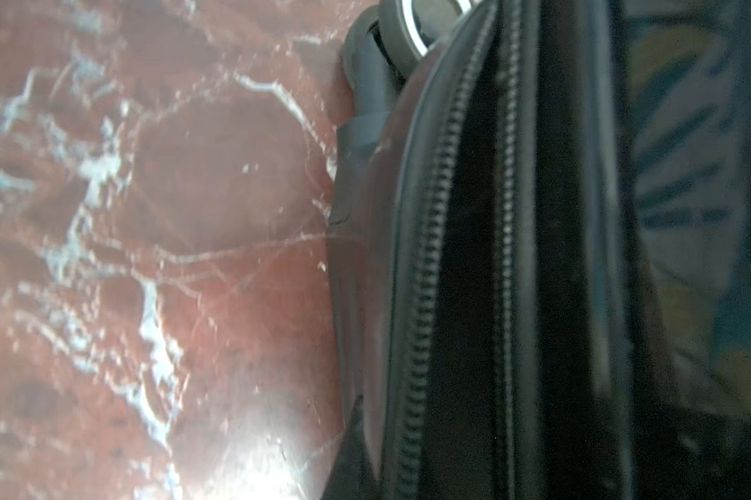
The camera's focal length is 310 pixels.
[request] How far from the tips of my gripper is the zipper track seen at 403,476?
[reply] 40 millimetres
